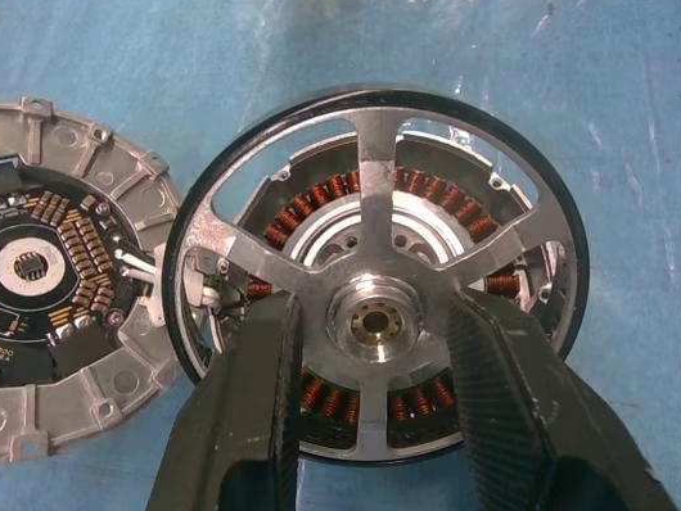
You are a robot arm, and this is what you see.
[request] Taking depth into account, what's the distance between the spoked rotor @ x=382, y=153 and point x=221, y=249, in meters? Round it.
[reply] approx 0.04 meters
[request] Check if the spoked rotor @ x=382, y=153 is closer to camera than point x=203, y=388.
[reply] No.
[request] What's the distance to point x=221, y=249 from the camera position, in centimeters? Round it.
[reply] Depth: 11 centimeters.
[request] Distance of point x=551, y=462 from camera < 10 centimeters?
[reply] Yes.
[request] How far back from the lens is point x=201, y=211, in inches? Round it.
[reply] The camera is 4 inches from point x=201, y=211.
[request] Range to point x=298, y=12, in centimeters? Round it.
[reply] 24 centimeters or so.
